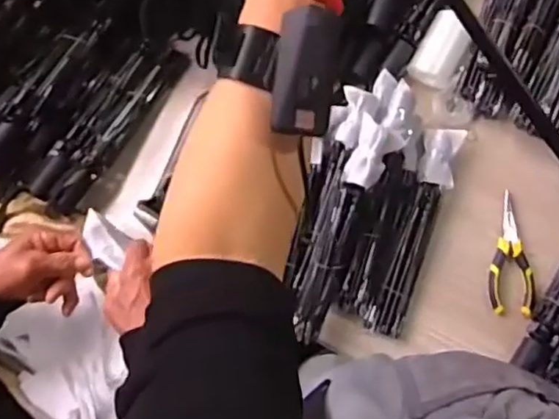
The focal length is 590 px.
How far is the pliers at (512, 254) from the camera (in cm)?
77.5
